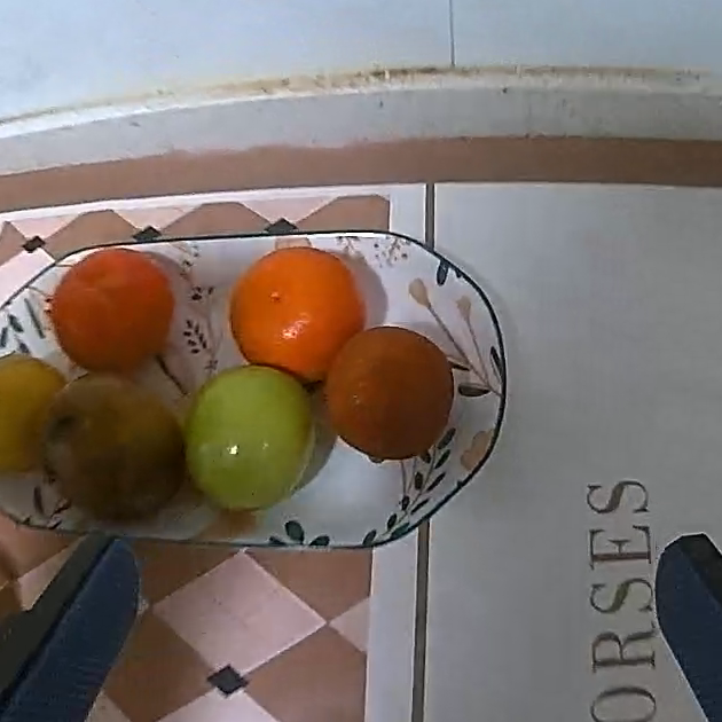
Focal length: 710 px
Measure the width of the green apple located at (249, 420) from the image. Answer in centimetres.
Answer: Maybe 5.1 centimetres.
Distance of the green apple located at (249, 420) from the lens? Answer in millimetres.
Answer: Depth: 276 millimetres.
